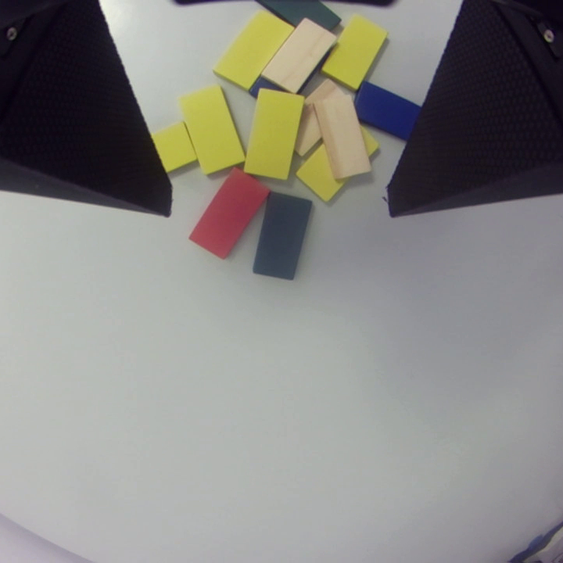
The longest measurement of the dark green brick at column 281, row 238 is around 0.04 metres.
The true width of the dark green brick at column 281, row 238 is 0.02 metres.
